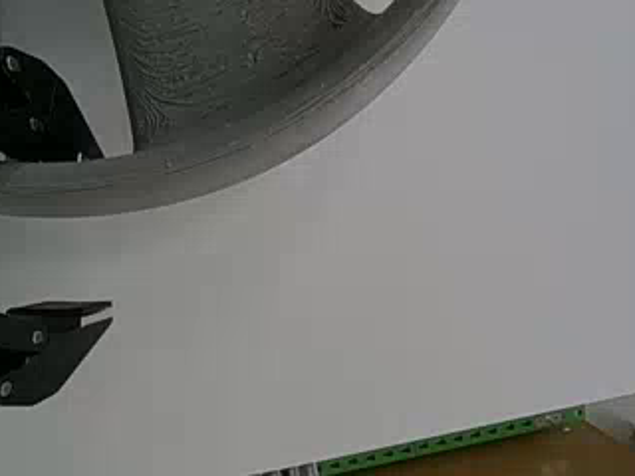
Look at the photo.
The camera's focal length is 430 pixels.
The camera sees the spot at pixel (245, 56) at a depth of 13 centimetres.
The spot at pixel (479, 409) lies at roughly 23 centimetres from the camera.
Between the spot at pixel (34, 231) and the spot at pixel (520, 326), the one closer to the camera is the spot at pixel (34, 231).
